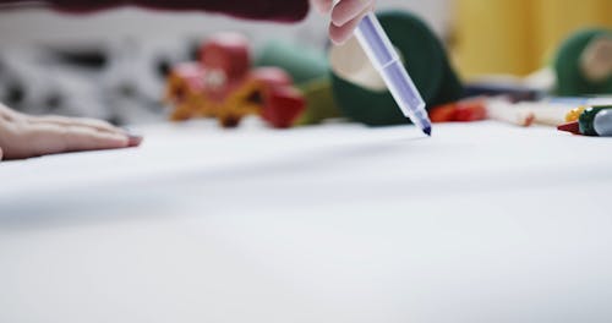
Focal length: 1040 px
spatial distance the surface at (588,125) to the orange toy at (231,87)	15.9 inches.
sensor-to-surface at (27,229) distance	17.4 inches.
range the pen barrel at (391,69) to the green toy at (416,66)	6.7 inches.
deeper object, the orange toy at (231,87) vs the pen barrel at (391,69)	The orange toy.
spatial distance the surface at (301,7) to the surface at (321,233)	10.9 inches.
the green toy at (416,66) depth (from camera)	30.2 inches.
